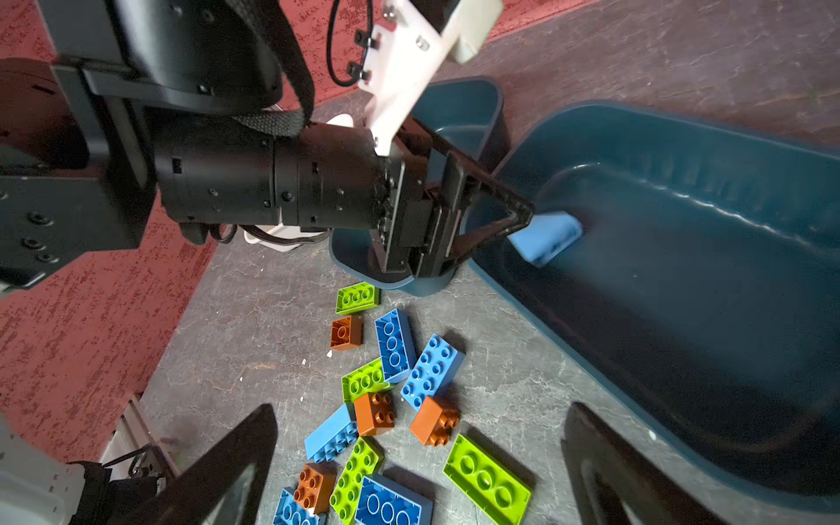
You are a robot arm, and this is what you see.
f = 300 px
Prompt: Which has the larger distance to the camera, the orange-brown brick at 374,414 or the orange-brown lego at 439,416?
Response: Probably the orange-brown brick.

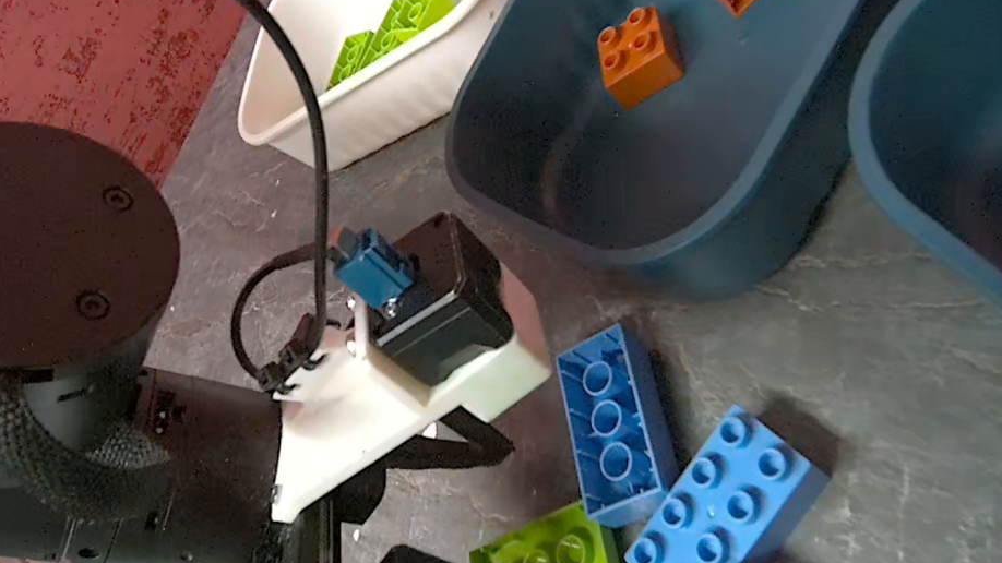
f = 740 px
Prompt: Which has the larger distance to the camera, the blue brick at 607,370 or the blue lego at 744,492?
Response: Probably the blue brick.

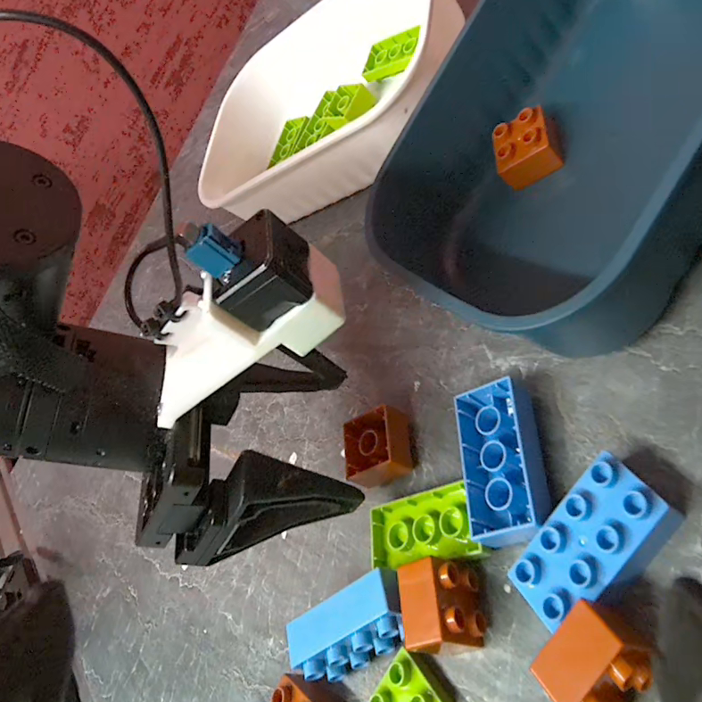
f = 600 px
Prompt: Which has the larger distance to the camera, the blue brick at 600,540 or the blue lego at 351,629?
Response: Probably the blue lego.

